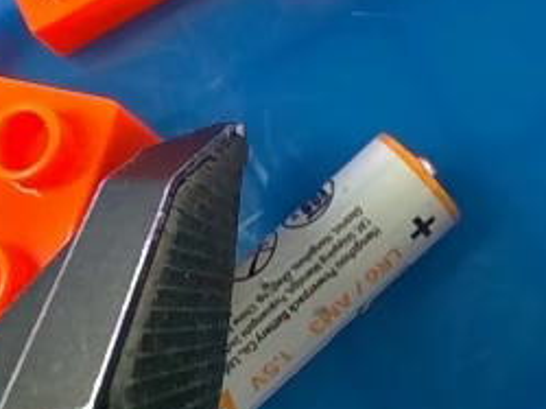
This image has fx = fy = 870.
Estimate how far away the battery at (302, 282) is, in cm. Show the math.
Real span ≈ 1.4 cm
Opposite edges: (264, 242), (343, 326)
Span in pixels = √((343 - 264)² + (326 - 242)²) = 115 px
Depth = focal length × real span / span in pixels = 870 × 1.4 / 115 = 10.6 cm
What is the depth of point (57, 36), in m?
0.120
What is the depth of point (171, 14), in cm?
12.5
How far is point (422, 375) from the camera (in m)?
0.105
